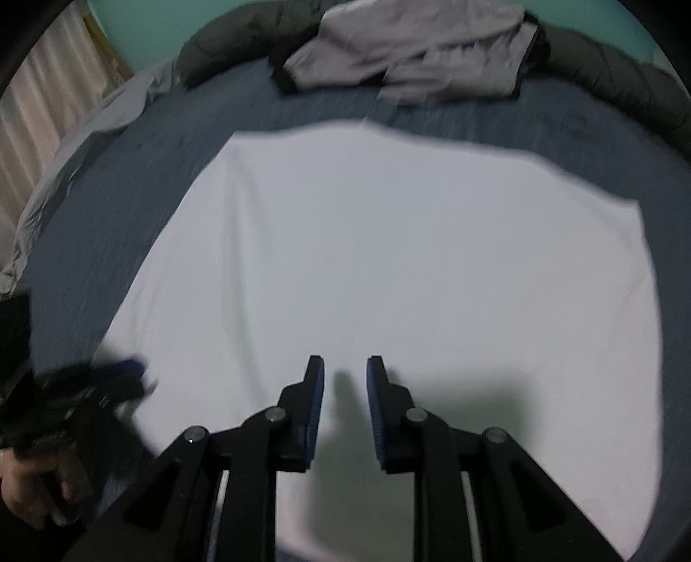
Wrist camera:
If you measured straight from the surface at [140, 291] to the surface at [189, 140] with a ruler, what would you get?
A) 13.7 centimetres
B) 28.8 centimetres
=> B
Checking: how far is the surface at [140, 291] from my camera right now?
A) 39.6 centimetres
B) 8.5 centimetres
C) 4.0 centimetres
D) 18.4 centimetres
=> D
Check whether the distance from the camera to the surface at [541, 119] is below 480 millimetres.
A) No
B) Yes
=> B
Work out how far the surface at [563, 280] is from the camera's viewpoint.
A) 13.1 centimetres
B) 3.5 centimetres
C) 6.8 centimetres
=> A
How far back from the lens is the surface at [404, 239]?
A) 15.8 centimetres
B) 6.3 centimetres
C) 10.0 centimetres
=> A
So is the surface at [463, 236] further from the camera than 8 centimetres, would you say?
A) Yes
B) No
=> A
